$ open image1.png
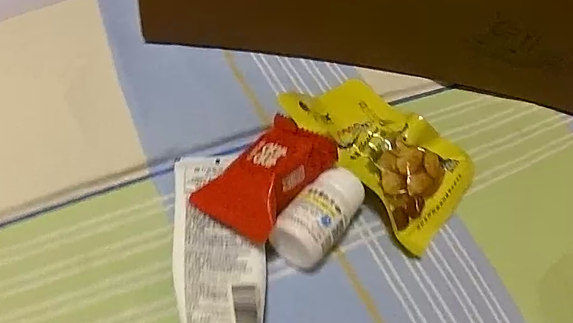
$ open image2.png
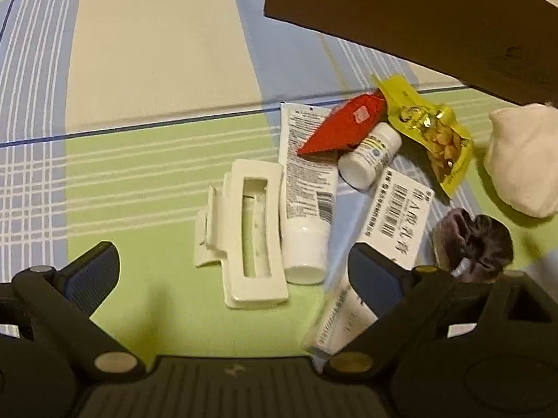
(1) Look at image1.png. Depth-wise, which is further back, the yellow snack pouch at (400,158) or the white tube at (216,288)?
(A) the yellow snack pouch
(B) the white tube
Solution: A
